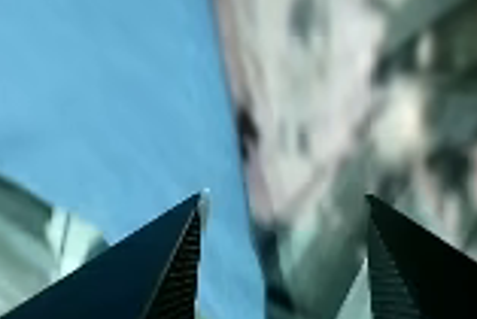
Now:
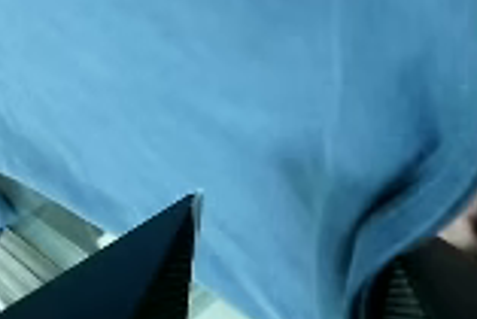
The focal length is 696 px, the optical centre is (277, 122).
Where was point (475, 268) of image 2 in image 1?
on the gripper
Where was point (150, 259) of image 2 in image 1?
on the gripper
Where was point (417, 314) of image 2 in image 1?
on the gripper
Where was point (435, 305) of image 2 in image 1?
on the gripper
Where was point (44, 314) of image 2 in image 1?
on the gripper
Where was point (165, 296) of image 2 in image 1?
on the gripper
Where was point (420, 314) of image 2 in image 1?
on the gripper
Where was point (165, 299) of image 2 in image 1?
on the gripper
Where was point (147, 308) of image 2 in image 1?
on the gripper
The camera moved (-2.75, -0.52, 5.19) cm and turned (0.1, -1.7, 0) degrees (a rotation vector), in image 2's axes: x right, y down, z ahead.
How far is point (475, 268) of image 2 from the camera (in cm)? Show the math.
In image 1: it moves with the camera, so can't triangulate
Depth ≈ 14.7 cm
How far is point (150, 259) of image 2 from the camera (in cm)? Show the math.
In image 1: it moves with the camera, so can't triangulate
Depth ≈ 15.0 cm
